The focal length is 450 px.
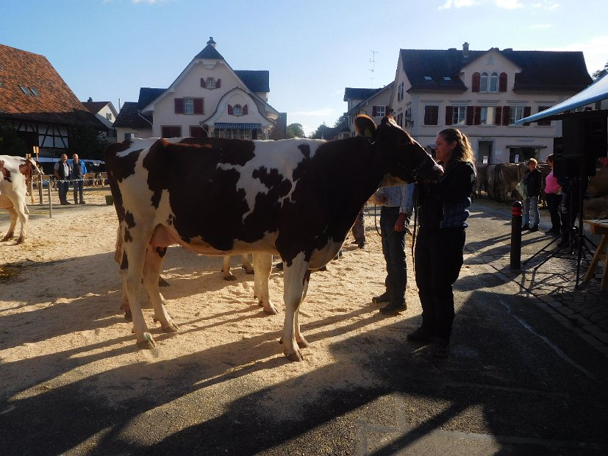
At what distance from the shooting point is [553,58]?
4322cm

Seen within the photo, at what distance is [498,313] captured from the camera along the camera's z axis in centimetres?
569

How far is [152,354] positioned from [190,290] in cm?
232

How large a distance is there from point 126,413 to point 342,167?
279 centimetres

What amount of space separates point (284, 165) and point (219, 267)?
4.15m

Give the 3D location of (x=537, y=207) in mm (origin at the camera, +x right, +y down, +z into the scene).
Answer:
(6651, -577, 12797)

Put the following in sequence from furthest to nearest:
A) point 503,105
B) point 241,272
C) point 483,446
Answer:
point 503,105, point 241,272, point 483,446

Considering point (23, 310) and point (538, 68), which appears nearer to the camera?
point (23, 310)

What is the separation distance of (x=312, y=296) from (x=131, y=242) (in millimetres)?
2714

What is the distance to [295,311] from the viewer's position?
4.38 m

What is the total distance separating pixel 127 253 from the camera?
4.70 m

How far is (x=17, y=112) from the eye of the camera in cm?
3522

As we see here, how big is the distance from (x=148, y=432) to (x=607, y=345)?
456 cm

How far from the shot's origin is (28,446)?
9.56ft

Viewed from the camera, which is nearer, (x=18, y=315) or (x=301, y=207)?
(x=301, y=207)

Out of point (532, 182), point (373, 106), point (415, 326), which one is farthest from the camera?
point (373, 106)

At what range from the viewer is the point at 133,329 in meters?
4.75

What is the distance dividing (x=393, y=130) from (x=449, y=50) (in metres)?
44.5

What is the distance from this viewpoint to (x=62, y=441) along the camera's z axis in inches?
117

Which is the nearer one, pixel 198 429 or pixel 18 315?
pixel 198 429

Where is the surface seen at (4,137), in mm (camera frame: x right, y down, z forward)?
(-20875, -6283, 31281)

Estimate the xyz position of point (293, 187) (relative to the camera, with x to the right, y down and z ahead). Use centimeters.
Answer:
(-10, -38, 427)

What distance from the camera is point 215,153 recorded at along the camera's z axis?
14.8 feet
